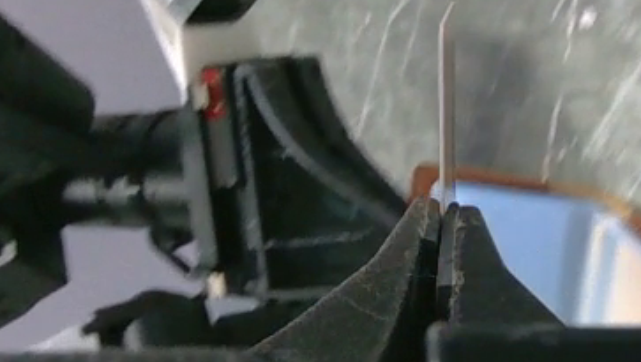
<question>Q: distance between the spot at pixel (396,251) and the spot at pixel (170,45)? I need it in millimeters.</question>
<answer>255</answer>
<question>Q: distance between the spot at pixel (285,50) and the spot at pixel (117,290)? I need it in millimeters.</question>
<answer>369</answer>
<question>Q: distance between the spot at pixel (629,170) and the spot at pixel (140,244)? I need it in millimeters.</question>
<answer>648</answer>
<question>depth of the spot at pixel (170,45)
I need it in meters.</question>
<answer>0.348</answer>
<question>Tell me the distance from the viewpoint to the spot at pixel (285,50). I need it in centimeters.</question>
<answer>62.8</answer>
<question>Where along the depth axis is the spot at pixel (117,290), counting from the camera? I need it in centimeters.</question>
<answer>86.8</answer>
